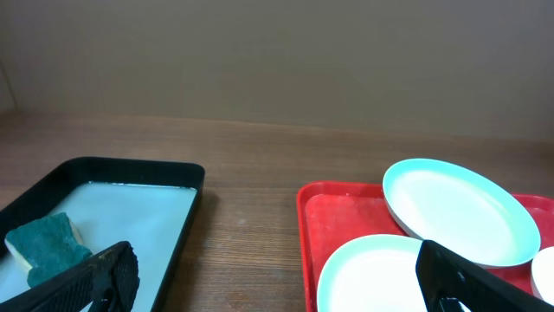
How much does the wrist need to advance for the fingertips to be even with the sponge near <45, 246>?
A: 0.173 m
B: 0.086 m
C: 0.247 m
D: 0.122 m
D
The small black-rimmed tray near <127, 199>, relative to the gripper: left side or right side?
A: right
B: left
B
how far forward must the claw go to be level with the small black-rimmed tray near <127, 199>
A: 0.366 m
B: 0.092 m
C: 0.145 m
D: 0.231 m
D
